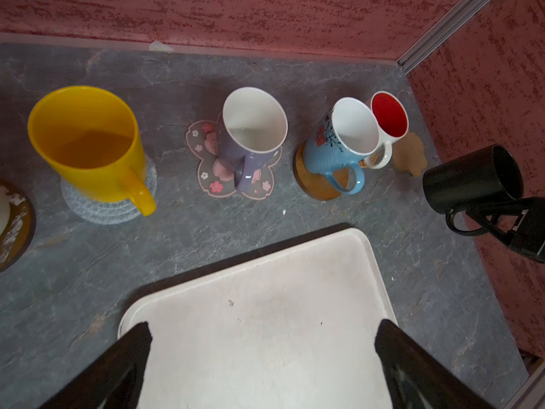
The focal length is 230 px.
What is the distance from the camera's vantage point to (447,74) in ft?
1.934

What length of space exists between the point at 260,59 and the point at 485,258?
687 millimetres

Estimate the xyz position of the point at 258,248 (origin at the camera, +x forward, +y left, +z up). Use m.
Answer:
(0.342, 0.021, -0.061)

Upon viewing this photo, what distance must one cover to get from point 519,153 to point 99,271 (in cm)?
78.0

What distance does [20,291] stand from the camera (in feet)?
0.752

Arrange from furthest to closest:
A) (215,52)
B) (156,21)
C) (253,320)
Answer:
(215,52)
(156,21)
(253,320)

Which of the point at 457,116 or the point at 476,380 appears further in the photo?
the point at 457,116

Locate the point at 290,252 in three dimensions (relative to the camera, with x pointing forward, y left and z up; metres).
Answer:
(0.353, -0.026, -0.068)

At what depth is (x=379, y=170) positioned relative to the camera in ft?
1.591

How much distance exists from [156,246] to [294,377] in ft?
0.811

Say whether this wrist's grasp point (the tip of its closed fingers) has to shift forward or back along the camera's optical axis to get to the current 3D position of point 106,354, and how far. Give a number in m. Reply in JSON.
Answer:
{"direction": "back", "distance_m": 0.023}

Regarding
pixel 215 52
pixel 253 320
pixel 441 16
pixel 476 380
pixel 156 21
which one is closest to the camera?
pixel 253 320

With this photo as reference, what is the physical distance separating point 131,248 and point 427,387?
0.304m

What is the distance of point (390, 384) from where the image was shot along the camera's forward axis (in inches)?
3.47

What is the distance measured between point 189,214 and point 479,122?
2.192 ft

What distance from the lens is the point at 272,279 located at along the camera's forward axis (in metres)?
0.335

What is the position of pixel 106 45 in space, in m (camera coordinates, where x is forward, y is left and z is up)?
(0.337, 0.253, 0.227)

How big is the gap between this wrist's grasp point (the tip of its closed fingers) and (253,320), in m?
0.237

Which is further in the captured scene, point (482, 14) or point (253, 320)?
point (482, 14)

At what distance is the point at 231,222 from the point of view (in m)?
0.336

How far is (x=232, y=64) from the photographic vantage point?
15.97 inches

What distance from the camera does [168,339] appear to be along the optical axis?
0.878 feet

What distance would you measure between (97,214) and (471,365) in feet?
2.189

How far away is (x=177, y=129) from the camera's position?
1.109ft

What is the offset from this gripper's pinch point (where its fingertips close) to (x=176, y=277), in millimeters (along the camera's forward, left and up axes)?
(194, 119, -37)

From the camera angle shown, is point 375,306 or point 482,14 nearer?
point 375,306

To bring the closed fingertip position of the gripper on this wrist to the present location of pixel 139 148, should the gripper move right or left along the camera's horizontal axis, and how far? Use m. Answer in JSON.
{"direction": "left", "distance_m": 0.131}
